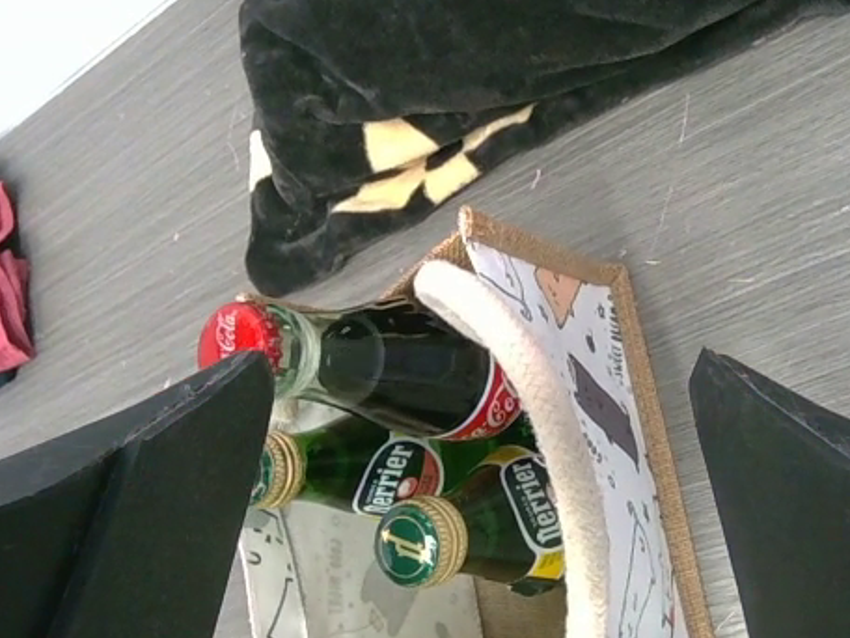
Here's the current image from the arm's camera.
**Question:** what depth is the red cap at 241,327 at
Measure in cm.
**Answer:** 19.5 centimeters

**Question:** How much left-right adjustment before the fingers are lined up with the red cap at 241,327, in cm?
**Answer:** left: 6.4 centimeters

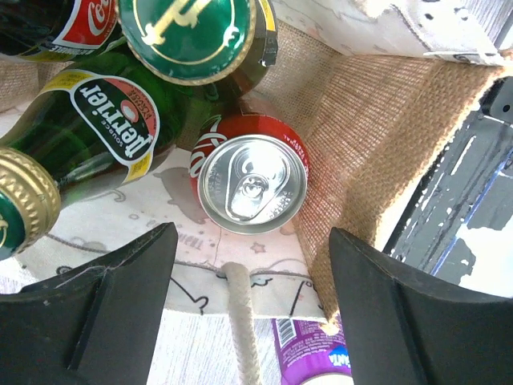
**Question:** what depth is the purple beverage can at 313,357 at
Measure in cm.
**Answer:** 23.3 centimeters

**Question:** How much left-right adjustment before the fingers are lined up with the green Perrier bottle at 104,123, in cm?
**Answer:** left: 5.5 centimeters

